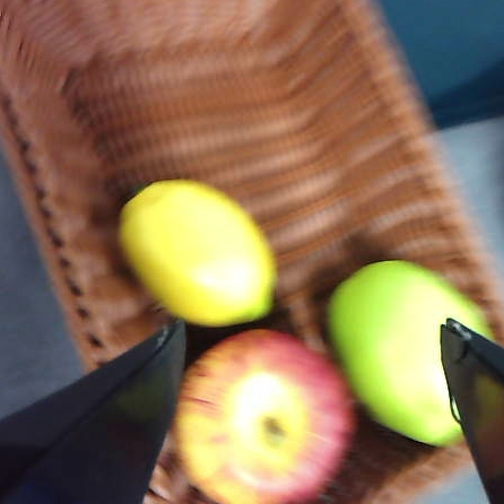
Please identify whether the red apple at 264,415 or the lemon is farther from the gripper's fingertips. lemon
Getting the green apple at 396,345 to the lemon means moving it which way on screen, right or left? left
The direction from the green apple at 396,345 to the lemon in the image: down or up? up
